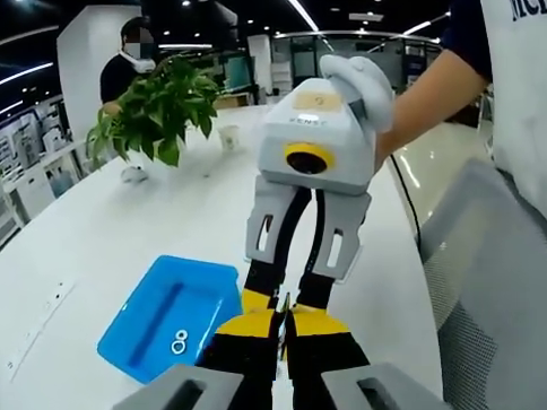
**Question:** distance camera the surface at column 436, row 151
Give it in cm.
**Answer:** 253.4 centimeters

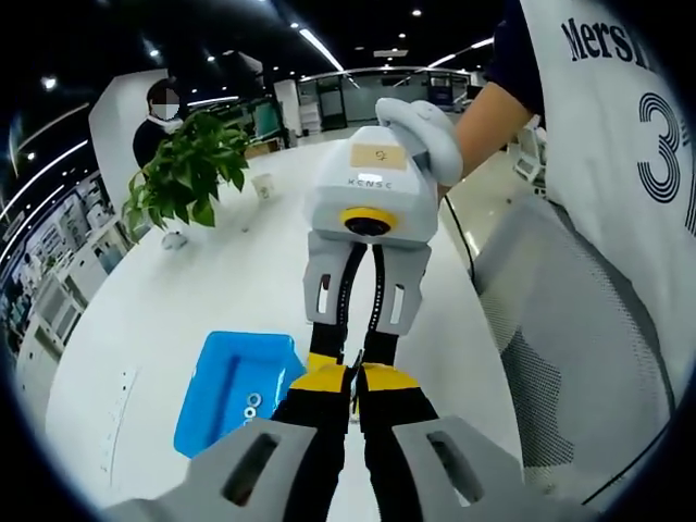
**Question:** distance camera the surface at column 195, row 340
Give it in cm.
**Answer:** 29.7 centimeters

